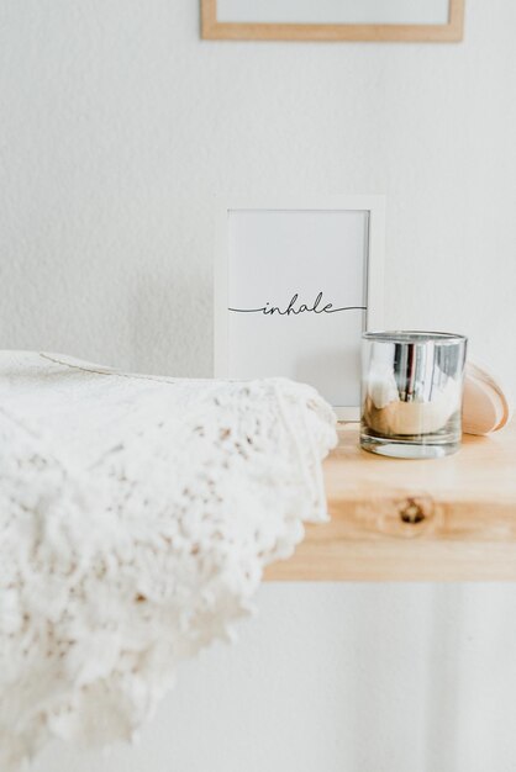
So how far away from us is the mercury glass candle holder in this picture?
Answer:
0.939 m
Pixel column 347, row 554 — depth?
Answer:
0.846 m
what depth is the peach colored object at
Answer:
1.001 m
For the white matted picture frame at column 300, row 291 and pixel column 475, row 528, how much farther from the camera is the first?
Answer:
0.217 m
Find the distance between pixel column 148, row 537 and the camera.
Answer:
0.789 m
